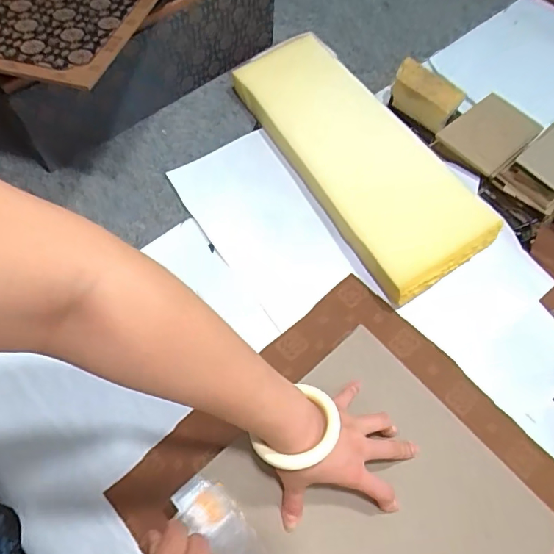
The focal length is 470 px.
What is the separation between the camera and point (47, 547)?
489 millimetres

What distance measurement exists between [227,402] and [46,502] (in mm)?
321

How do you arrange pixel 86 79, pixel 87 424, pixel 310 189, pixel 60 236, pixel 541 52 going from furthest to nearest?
pixel 541 52
pixel 310 189
pixel 87 424
pixel 86 79
pixel 60 236

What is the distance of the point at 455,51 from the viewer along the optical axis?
897 mm

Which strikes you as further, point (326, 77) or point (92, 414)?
point (326, 77)

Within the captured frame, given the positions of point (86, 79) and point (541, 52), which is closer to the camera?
point (86, 79)

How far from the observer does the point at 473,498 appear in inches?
19.03

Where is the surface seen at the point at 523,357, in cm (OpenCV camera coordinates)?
(31.5, 10.3, 59.8)

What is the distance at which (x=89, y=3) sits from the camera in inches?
22.16

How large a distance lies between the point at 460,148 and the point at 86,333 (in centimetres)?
63.8

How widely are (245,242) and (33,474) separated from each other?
40.3 centimetres

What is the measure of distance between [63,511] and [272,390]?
31.4 cm

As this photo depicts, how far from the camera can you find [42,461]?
526 millimetres

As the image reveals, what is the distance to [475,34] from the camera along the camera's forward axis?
35.87 inches

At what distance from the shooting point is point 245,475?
1.623ft

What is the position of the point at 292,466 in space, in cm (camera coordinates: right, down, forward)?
(1.3, 16.2, 40.0)

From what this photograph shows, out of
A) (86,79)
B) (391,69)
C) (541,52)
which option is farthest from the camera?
(541,52)

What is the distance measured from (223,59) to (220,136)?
0.137m

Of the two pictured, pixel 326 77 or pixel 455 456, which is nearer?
pixel 455 456

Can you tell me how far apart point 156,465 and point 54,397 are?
5.92 inches

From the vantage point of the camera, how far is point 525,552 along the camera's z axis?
0.462 m

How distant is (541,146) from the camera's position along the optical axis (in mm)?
674

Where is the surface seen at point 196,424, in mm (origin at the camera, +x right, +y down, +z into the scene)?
(-95, 173, 551)
